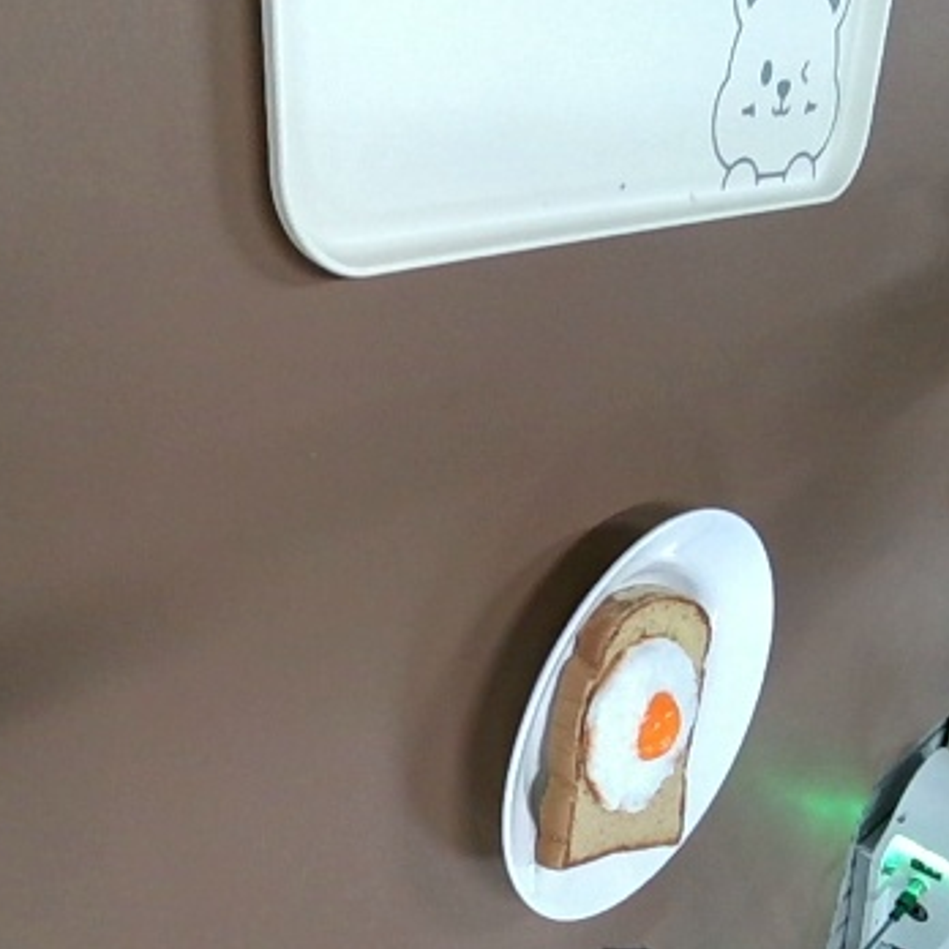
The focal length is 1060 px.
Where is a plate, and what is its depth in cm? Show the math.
Position in the image: (704, 554)
Opposite edges: (540, 911), (737, 516)
Span in pixels = sqrt((737 - 540)**2 + (911 - 516)**2) = 441 px
Physical span ~ 21.9 cm
Distance from the camera = focal length * physical span / span in pixels = 1060 * 21.9 / 441 = 52.6 cm
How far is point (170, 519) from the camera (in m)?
0.335
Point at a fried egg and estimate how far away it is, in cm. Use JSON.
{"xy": [642, 710], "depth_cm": 51.2}
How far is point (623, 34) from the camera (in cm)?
40.4
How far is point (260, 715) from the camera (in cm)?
39.0
